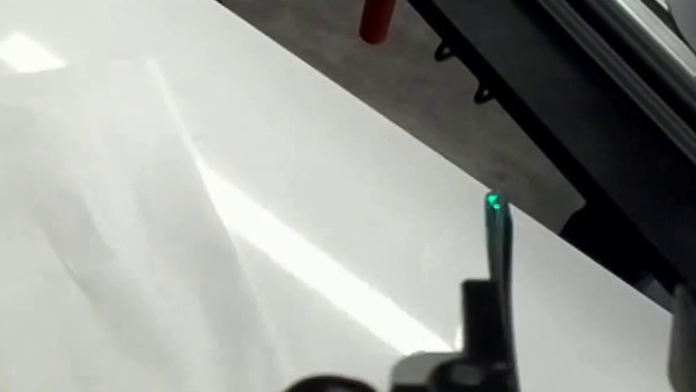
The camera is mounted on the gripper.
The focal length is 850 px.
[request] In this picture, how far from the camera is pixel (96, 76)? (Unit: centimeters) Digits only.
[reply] 32.4
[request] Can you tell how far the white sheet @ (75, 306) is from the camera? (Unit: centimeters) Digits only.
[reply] 26.8
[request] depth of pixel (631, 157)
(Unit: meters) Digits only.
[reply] 0.413
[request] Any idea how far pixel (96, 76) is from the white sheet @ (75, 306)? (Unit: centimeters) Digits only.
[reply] 9.5
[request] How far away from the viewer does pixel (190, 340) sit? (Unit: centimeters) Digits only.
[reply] 26.8
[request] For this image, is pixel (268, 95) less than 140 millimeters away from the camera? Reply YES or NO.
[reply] NO
